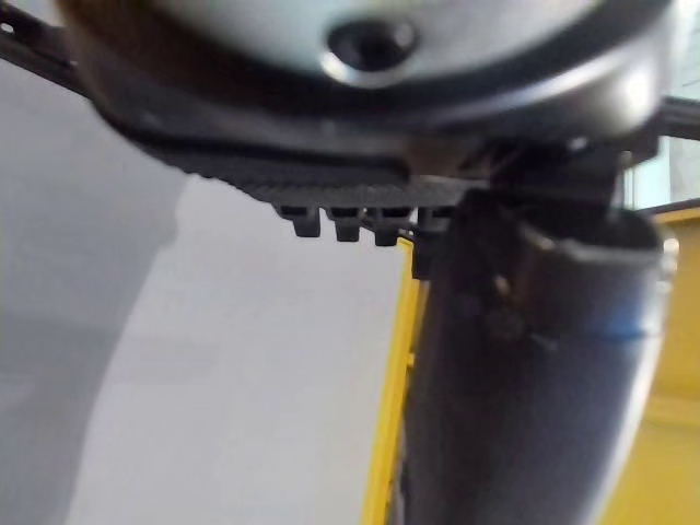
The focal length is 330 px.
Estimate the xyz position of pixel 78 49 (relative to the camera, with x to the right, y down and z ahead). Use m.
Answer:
(-0.038, -0.030, 0.042)

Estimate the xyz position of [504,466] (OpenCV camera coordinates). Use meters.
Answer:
(0.022, 0.030, 0.052)

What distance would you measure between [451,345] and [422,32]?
46mm

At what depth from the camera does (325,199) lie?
0.079 metres

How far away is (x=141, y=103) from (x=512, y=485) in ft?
0.262

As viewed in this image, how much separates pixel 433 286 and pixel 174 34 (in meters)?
0.053

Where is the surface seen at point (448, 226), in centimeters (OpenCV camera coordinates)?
(1.6, -1.0, 6.1)

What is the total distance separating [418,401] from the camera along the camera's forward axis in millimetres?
64

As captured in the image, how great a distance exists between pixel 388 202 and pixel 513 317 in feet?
0.143

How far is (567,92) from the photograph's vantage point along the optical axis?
4.4 centimetres

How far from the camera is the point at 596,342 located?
45 mm

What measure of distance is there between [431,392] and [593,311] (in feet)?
0.098

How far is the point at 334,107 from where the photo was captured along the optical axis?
46 millimetres

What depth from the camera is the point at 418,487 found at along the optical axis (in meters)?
0.066

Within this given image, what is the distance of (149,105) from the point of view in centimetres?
4.5

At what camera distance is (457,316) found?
5.5 centimetres

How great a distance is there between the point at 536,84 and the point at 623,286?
0.095 feet

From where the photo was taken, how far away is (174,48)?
41 millimetres
